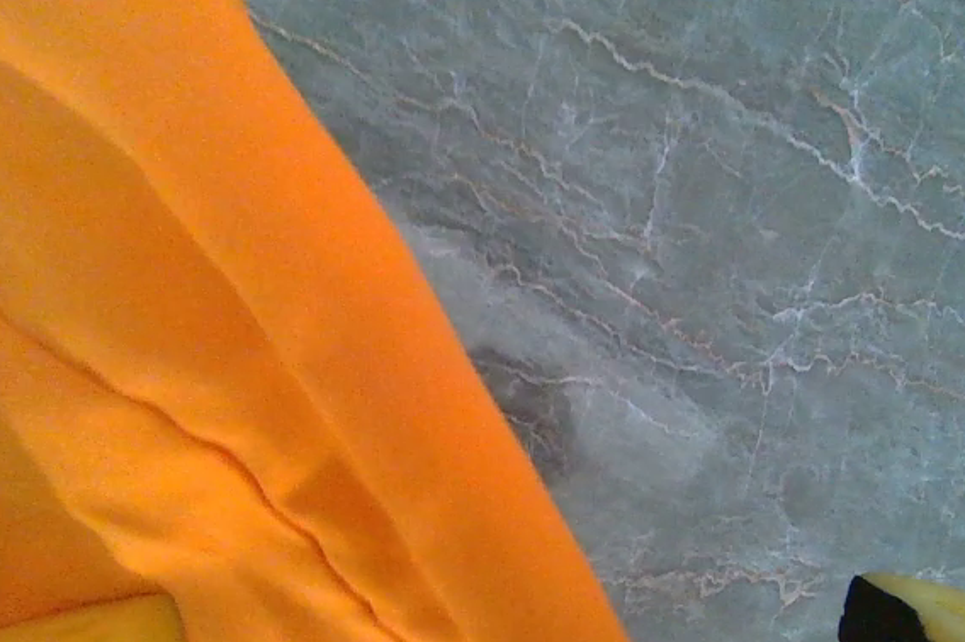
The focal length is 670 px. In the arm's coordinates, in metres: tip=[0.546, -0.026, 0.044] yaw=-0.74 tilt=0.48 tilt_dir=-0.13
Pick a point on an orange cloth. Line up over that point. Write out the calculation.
Orange cloth: pixel (220, 379)
Going straight down, the gripper lands at: (489, 585)
Gap right in the picture ≈ -0.035 m
Gap up in the picture ≈ 0.033 m
Picture right, in the arm's axes = (cos(yaw), sin(yaw)) = (cos(-0.74), sin(-0.74)) = (0.738, -0.674)
Picture up, in the arm's axes = (-sin(yaw), cos(yaw)) = (0.674, 0.738)
Move = gap right × picture right + gap up × picture up = -0.035 × (0.738, -0.674) + 0.033 × (0.674, 0.738) = (-0.004, 0.048) m
Goal = tip + move = (0.546, -0.026) + (-0.004, 0.048) = (0.542, 0.022) m
Length of the move = √((-0.004)² + 0.048²) = 0.048 m
Lined up before the move (within 0.02 m)? 0.048 ≥ 0.02, so no
